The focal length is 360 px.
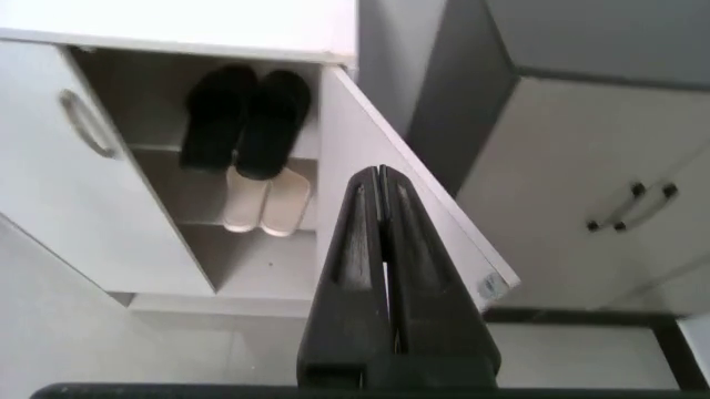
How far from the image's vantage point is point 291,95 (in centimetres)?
59.0

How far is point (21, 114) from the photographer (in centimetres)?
45.1

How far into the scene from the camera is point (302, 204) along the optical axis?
2.680 feet

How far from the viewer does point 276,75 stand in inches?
23.86

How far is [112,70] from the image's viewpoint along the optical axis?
582mm
